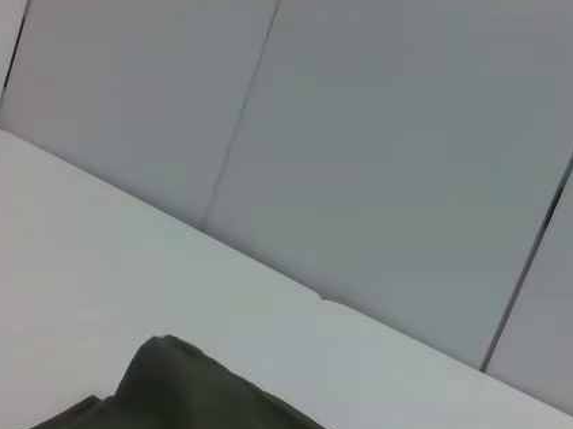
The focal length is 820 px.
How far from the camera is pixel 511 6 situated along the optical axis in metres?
0.847

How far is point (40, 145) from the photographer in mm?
1144

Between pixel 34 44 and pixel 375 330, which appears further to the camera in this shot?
pixel 34 44

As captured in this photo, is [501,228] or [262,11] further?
[262,11]

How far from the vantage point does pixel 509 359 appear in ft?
2.741

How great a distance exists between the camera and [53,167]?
3.500ft

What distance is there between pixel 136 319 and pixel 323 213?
358 mm

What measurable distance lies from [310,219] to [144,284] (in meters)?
0.273

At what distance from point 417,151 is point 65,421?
551 mm

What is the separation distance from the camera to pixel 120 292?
0.689m

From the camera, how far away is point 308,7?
95.9 cm

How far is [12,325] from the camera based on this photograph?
544mm

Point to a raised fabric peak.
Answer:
(164, 357)

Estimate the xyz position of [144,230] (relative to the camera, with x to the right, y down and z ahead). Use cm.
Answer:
(-16.0, 1.8, 93.0)

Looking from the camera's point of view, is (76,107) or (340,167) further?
(76,107)

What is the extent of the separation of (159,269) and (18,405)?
0.358 m

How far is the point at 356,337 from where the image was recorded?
811mm

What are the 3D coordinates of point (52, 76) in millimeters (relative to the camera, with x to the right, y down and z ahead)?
(-320, -188, 1131)
